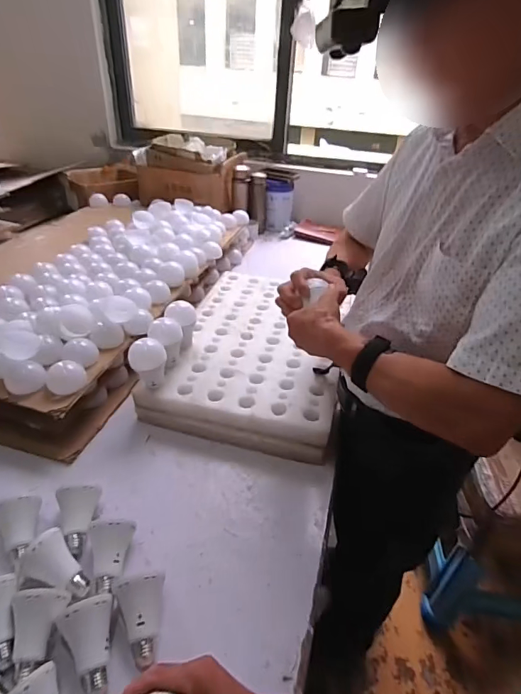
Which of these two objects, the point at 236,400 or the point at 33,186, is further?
the point at 33,186

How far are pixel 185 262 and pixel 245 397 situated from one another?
47.3 cm

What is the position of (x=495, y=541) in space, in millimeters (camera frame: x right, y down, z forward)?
(536, 444, 933)

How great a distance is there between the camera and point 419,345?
1.853ft

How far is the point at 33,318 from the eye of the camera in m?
0.81

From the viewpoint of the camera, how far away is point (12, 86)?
6.041 ft

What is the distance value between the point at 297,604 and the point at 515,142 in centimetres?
60.8

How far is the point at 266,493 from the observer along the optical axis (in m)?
0.67

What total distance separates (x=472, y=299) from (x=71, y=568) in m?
0.61

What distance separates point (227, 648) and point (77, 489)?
29.8cm

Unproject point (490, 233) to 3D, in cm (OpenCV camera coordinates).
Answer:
(25.2, -12.4, 44.7)

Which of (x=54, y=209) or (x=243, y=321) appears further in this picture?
(x=54, y=209)

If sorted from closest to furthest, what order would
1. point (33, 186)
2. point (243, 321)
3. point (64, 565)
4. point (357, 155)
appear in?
point (64, 565) < point (243, 321) < point (33, 186) < point (357, 155)

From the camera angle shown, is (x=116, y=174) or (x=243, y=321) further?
(x=116, y=174)

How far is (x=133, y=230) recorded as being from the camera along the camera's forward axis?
1.27 meters

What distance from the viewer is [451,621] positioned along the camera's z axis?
1.16 m

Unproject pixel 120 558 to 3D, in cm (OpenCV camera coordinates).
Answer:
(-18.7, 28.1, 54.3)

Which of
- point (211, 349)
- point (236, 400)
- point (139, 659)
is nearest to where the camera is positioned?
point (139, 659)

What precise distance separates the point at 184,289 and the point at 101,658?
771 mm

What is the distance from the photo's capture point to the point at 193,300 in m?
1.14

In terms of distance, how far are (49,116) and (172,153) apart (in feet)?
2.85

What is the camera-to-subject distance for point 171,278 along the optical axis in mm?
1025

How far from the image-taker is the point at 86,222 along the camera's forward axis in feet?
4.45
